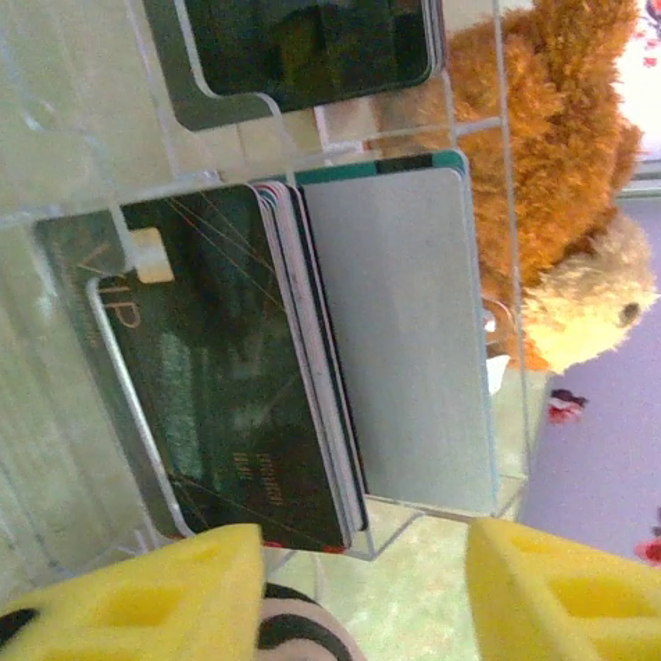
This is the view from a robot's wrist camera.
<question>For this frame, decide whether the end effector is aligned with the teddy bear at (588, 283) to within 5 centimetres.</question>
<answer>No.</answer>
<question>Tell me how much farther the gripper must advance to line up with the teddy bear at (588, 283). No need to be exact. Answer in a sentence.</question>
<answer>The forward offset of the teddy bear at (588, 283) from the gripper's fingertips along the tool axis is 16 centimetres.</answer>
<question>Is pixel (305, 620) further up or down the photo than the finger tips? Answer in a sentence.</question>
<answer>In the photo, pixel (305, 620) appears further down.</answer>
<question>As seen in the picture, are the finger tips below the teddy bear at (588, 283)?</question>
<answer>Yes.</answer>
